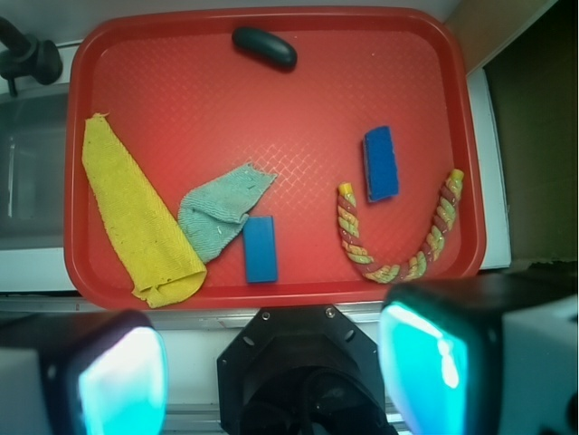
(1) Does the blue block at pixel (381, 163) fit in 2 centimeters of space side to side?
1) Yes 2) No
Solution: 2)
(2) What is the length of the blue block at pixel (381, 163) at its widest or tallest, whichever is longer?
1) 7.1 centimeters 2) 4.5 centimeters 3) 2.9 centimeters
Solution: 1)
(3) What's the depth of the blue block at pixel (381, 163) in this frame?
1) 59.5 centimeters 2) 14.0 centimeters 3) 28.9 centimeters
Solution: 3)
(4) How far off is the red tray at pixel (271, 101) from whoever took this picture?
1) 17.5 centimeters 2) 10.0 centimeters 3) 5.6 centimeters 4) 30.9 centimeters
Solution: 4)
